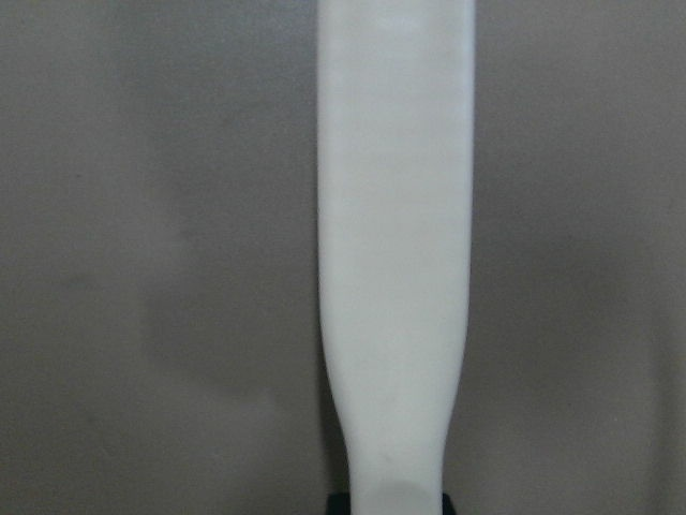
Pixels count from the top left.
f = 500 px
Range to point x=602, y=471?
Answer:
20.8 centimeters
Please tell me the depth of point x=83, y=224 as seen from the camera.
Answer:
20.2 centimeters
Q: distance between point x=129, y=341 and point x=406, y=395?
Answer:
13.3 centimeters
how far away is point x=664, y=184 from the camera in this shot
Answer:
20.4 centimeters
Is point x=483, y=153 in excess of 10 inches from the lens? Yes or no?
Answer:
no
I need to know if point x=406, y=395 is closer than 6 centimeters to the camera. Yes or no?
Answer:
no
